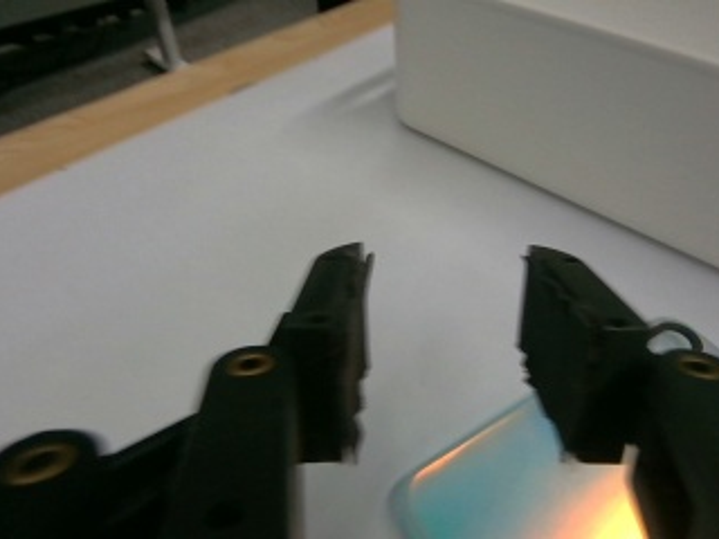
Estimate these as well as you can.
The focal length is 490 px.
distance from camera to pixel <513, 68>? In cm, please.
23.7cm or so.
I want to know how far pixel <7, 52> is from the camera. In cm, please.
Estimated at 178.5cm.
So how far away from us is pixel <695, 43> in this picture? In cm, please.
Roughly 24.9cm.
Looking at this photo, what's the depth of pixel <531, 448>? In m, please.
It's 0.175m away.
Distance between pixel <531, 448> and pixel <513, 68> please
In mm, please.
Just about 178mm.
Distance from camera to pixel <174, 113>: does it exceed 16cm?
Yep
